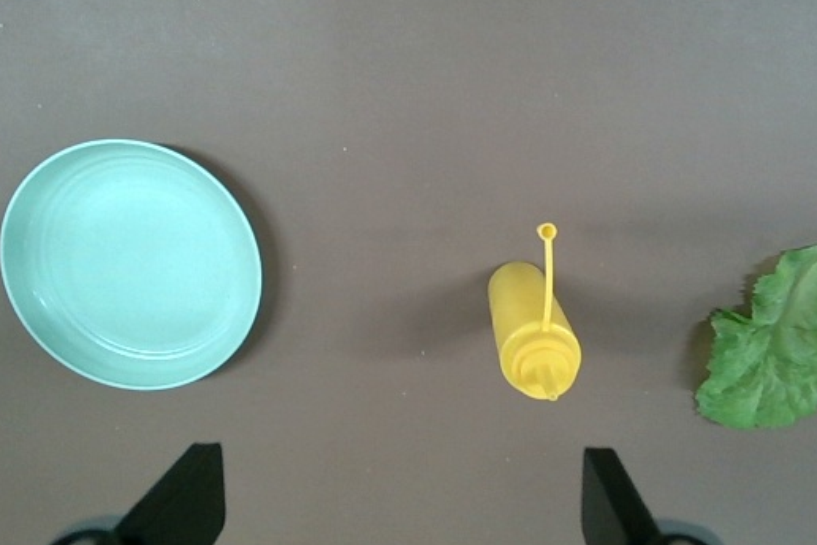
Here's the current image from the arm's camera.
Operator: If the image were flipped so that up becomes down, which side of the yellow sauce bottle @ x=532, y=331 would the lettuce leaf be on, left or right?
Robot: right
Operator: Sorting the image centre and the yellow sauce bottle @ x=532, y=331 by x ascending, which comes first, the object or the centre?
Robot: the centre
